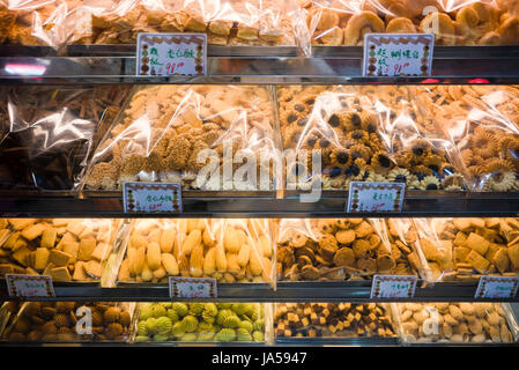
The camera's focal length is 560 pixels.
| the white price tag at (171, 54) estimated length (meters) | 0.10 |
